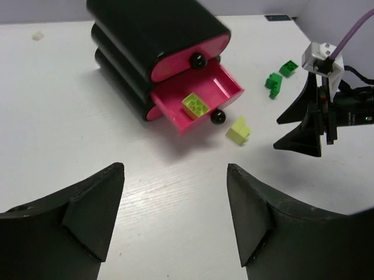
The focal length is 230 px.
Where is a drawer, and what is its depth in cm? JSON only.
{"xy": [176, 116], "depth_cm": 43.6}
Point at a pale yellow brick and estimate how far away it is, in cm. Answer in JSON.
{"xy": [238, 129], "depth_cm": 49.8}
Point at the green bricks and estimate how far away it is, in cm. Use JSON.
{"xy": [273, 82], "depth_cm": 60.2}
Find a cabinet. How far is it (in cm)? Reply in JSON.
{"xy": [152, 35], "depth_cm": 35.9}
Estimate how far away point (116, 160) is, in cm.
44.4
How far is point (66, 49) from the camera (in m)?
0.548
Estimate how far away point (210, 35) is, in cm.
38.9
